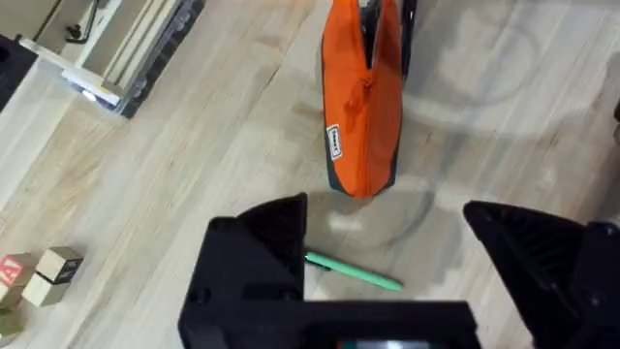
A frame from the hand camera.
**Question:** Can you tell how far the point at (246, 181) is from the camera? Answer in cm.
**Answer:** 44 centimetres

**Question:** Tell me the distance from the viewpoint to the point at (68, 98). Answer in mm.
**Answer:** 489 millimetres

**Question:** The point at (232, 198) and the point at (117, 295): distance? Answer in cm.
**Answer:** 19 centimetres

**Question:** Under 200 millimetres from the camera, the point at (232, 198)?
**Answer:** No

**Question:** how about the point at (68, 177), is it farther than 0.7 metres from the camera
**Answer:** No

